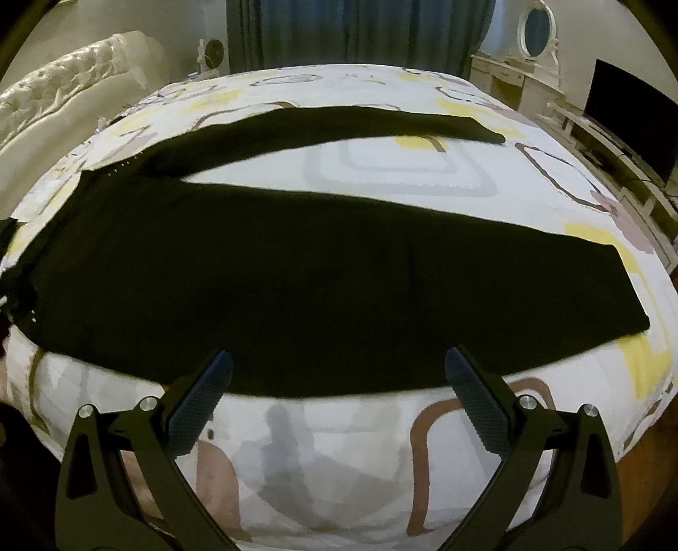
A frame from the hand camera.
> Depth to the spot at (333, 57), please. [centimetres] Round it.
Around 207 centimeters.
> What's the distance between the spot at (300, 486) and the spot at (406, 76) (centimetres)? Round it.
Around 128 centimeters.
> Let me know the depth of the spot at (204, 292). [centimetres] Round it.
Around 17 centimeters.
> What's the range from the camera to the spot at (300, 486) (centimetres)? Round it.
Around 10 centimeters.
